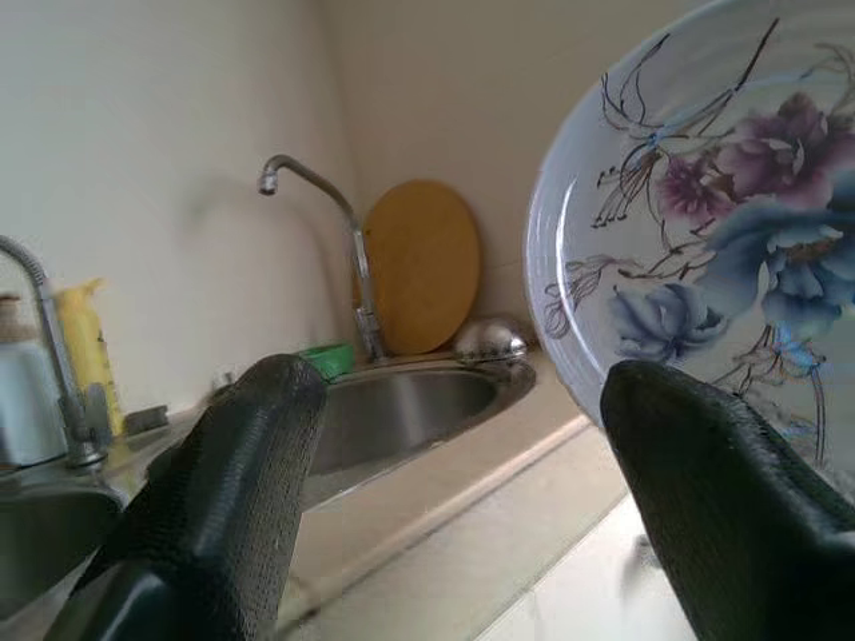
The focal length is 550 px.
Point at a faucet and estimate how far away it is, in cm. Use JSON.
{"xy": [84, 410], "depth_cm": 57.8}
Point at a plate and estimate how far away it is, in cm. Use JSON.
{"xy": [690, 237], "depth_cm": 19.8}
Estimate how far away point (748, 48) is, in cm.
18.2
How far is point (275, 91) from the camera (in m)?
0.897
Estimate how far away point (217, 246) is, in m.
0.821
